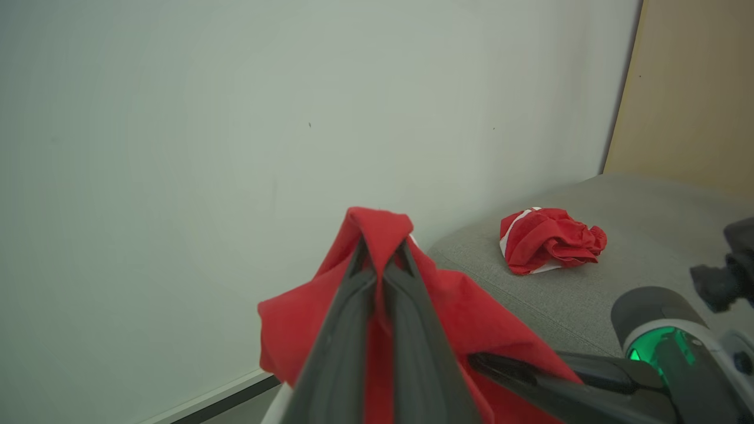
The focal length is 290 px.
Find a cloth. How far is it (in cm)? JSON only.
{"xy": [548, 242], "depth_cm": 47.2}
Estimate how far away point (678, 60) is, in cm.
89.4
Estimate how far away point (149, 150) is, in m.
0.41
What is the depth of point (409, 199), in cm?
73.7
